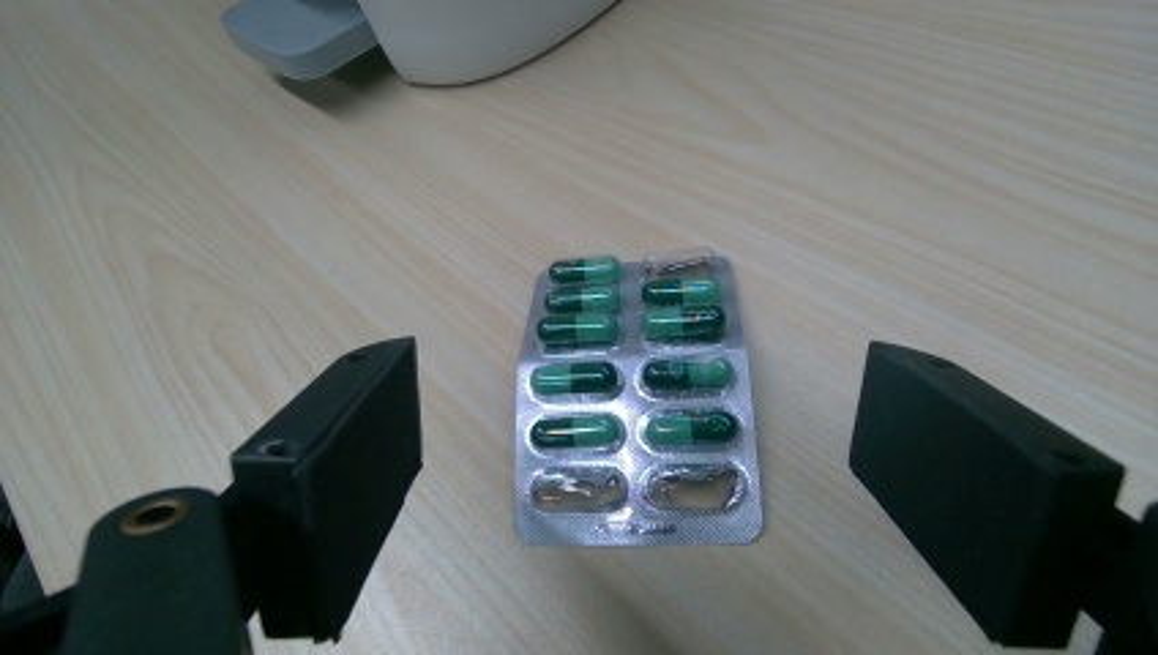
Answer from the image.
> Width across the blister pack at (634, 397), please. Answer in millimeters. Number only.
57
